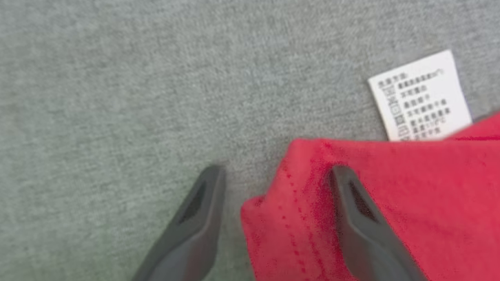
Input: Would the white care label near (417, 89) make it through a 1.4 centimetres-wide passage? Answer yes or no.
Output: No.
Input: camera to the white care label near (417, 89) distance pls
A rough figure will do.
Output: 4 inches.
